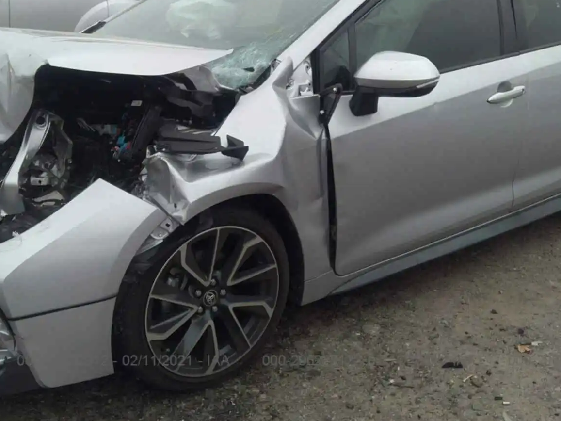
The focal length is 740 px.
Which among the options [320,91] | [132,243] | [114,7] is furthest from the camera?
[114,7]

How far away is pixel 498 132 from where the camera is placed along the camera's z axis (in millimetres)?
3411

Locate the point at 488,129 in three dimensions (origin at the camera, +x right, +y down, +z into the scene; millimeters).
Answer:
(938, -365, 3362)

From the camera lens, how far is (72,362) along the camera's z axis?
2.36m

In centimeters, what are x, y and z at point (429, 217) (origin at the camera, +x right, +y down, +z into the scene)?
(65, 3, 328)

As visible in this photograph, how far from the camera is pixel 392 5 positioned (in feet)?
10.2

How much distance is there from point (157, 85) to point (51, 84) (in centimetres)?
42

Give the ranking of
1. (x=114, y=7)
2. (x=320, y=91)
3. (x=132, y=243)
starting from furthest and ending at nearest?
(x=114, y=7)
(x=320, y=91)
(x=132, y=243)

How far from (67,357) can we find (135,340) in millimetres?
230

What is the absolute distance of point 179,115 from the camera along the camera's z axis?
8.77ft

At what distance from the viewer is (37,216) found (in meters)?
2.41

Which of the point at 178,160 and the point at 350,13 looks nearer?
the point at 178,160

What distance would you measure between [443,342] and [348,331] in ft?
1.32

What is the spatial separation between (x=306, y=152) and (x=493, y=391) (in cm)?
116

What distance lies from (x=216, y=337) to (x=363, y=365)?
2.12ft

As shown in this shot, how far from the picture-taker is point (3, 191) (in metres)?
2.38

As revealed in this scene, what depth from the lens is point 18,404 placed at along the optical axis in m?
2.66

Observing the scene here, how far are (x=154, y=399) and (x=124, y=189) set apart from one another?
31.1 inches

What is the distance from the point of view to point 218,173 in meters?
2.52

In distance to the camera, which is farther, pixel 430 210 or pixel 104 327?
pixel 430 210

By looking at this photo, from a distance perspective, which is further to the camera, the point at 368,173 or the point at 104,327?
the point at 368,173

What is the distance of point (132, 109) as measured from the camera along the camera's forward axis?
9.12 ft

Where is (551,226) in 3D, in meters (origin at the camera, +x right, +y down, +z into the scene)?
(1.62, 0.10, 4.51)
